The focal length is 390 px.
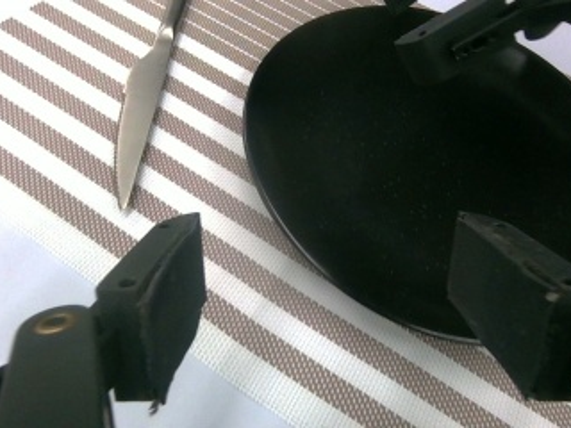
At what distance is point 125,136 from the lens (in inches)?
7.86

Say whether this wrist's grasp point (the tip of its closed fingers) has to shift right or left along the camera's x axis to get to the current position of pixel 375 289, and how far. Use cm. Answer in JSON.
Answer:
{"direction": "right", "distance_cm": 2.7}

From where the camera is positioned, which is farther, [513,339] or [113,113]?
[113,113]

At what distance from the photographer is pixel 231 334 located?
164 mm

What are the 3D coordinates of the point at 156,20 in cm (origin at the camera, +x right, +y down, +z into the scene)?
(-8.4, -12.6, 25.1)

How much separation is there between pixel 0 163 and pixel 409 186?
205 millimetres

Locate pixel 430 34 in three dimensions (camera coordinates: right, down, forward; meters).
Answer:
(0.056, -0.068, 0.146)

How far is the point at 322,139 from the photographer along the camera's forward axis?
0.690ft

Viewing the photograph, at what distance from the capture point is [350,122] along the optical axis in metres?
0.220

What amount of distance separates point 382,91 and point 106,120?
0.525 feet

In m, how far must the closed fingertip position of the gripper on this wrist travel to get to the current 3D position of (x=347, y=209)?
0.082

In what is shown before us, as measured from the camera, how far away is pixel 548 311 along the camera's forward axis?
0.217ft

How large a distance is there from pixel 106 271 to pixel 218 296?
0.165 ft

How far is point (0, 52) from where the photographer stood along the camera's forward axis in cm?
22.0

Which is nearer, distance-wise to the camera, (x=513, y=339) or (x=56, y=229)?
(x=513, y=339)

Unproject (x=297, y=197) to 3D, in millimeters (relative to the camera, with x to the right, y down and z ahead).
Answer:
(5, -8, 183)

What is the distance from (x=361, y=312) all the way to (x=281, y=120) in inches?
4.13

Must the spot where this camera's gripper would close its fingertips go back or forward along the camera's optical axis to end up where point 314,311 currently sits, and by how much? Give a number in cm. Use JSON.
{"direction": "forward", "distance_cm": 6.0}

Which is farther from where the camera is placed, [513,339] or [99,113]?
[99,113]

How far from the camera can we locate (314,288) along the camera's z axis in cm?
17.9

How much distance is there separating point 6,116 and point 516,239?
9.21 inches

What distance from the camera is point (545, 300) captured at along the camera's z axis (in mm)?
67

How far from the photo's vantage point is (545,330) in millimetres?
68

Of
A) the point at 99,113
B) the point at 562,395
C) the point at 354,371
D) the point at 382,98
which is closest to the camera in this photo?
the point at 562,395

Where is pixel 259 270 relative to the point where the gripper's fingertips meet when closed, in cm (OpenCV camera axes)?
(-2.3, 1.8, 6.6)

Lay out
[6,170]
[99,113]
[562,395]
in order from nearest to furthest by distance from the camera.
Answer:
[562,395] < [6,170] < [99,113]
